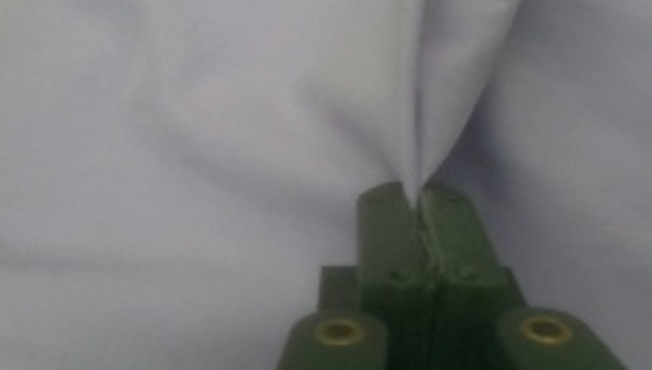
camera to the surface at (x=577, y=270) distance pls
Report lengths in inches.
5.3 in
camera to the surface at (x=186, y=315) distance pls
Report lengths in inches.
5.8 in
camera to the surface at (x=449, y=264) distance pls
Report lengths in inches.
3.3 in
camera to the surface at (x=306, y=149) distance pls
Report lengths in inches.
5.9 in
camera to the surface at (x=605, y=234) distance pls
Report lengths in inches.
5.3 in
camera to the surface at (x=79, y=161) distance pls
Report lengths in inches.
7.0 in
